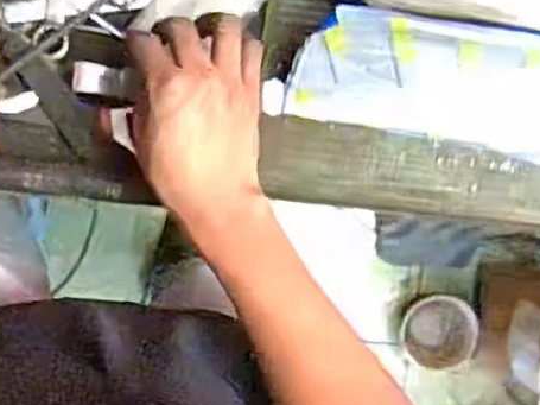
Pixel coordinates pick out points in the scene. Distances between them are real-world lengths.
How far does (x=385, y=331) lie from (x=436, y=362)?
10.3cm

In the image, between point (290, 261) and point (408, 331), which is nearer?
point (290, 261)

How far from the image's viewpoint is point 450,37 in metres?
0.562

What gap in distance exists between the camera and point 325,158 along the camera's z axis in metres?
0.607

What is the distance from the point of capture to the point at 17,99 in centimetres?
53.6

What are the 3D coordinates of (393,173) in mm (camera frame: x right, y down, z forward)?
(101, -24, 621)

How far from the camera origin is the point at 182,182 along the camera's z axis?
1.491 ft

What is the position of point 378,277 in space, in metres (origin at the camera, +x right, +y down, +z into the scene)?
(0.199, 0.138, 1.405)

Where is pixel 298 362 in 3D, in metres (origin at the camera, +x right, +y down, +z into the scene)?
(0.015, 0.088, 0.416)

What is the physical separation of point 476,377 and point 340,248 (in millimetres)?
372

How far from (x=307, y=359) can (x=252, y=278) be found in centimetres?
5.9

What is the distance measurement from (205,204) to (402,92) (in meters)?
0.217

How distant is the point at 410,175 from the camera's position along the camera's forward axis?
623 mm

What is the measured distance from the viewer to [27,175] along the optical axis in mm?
552

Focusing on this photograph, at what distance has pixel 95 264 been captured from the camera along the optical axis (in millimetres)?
1278

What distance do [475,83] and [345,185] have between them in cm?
12.9

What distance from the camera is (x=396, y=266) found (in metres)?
1.387

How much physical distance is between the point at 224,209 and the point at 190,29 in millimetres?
125

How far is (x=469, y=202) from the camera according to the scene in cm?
63.5
